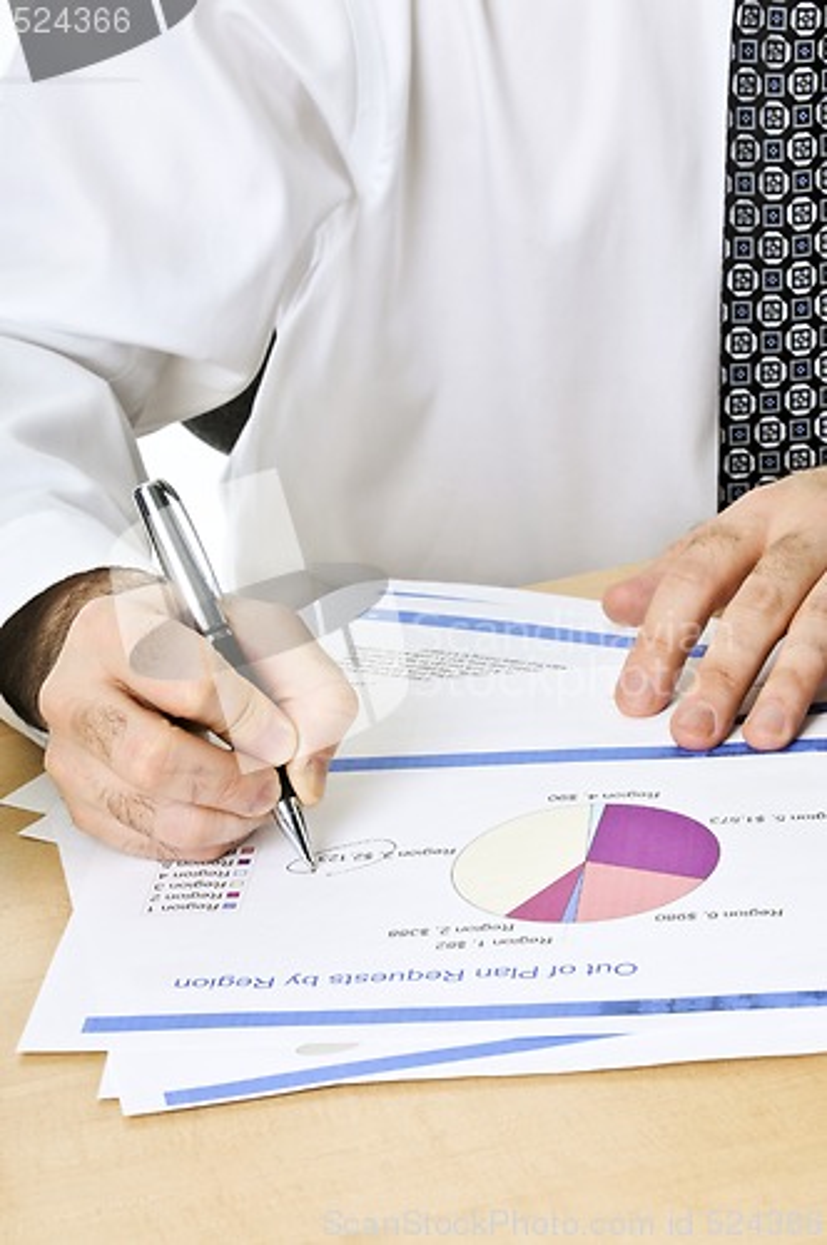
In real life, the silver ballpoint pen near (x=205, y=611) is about 0.128 m long.
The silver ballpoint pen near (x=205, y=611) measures 0.010 m across.
